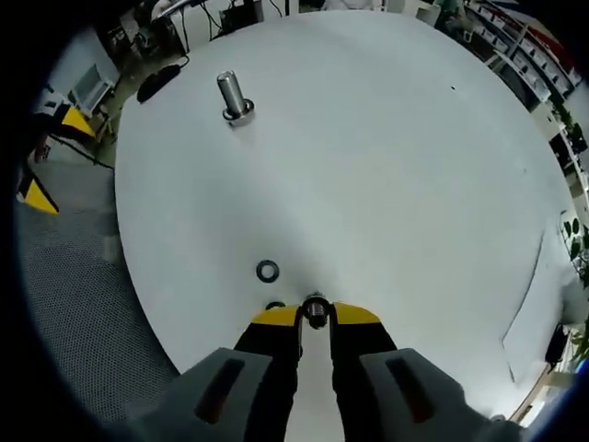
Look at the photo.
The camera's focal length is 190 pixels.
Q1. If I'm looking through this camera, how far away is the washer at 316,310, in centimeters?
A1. Roughly 11.8cm

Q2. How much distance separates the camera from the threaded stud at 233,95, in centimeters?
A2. Roughly 15.6cm

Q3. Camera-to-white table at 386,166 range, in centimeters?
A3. Roughly 17.9cm

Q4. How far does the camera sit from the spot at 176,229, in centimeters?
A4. Roughly 16.4cm

